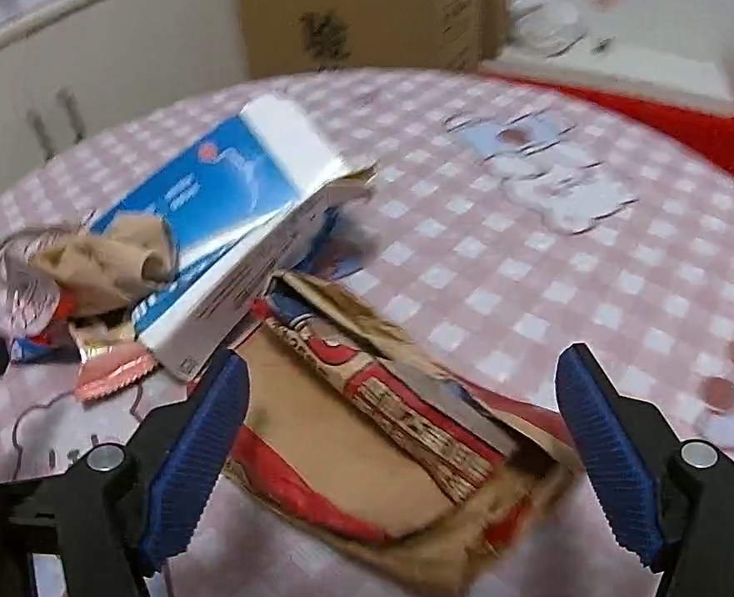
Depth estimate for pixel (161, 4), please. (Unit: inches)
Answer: Approximately 31.8 inches.
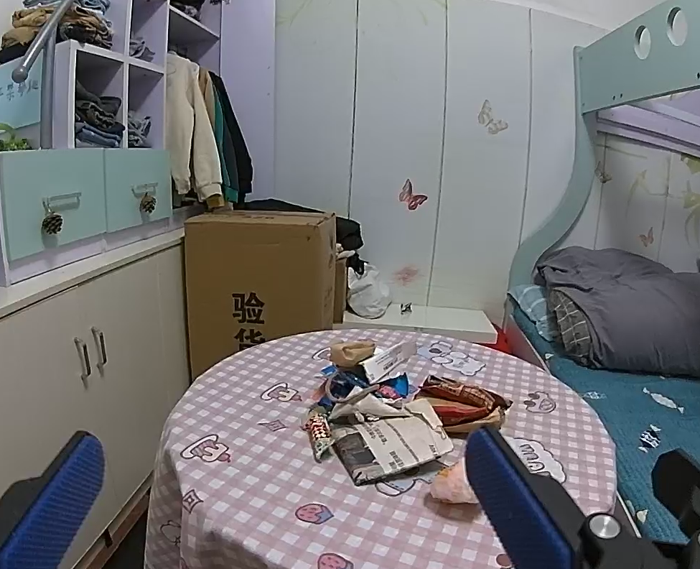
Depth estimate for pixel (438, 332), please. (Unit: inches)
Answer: Approximately 68.8 inches.
